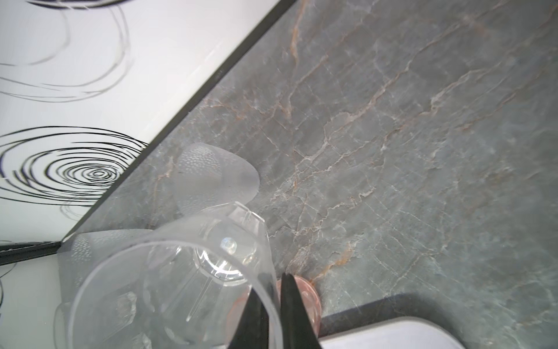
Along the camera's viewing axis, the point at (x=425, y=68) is 17 cm out.
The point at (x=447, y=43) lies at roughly 17 cm from the camera.
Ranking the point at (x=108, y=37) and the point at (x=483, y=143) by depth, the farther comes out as the point at (x=108, y=37).
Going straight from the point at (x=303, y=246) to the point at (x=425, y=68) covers 20 cm.
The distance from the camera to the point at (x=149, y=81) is 31 cm.
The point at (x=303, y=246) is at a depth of 22 cm.
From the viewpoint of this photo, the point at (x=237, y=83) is 28 cm away.
